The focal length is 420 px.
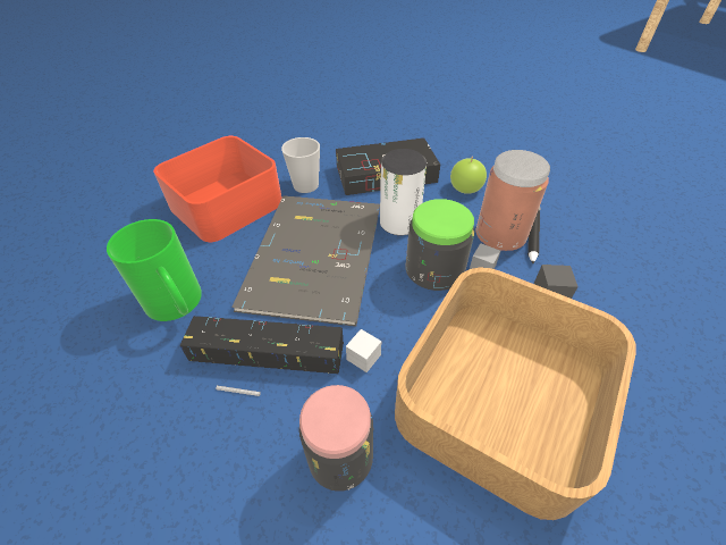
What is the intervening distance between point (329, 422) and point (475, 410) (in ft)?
0.63

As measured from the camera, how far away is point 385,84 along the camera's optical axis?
41.77 inches

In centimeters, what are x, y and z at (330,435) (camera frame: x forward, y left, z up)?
(35.5, 2.7, -13.8)

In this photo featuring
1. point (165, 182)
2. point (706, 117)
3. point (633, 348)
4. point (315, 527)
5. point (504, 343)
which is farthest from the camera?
point (706, 117)

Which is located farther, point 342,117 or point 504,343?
point 342,117

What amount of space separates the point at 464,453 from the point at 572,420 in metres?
0.15

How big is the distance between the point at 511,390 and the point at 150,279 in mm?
449

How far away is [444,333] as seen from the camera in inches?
21.37

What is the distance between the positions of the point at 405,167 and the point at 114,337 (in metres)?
0.45

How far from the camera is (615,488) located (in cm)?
41.8

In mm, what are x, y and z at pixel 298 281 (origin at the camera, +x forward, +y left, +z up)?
(597, 91, -12)

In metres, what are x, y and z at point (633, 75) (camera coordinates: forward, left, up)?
(1.080, -0.698, 0.508)

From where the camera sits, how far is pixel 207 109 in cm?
98.0

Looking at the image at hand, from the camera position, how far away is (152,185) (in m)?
0.78

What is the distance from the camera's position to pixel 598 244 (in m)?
0.66

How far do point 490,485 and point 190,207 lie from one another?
1.750 feet

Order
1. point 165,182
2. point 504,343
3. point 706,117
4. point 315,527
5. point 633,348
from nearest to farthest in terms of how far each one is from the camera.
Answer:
point 315,527 → point 633,348 → point 504,343 → point 165,182 → point 706,117

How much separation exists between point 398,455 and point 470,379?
0.12 meters

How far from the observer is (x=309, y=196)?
74.8cm

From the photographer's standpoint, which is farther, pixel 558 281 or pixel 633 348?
pixel 558 281

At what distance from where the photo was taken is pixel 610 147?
84.9cm

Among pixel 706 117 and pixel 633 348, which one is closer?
pixel 633 348

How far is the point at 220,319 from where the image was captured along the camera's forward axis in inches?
20.49
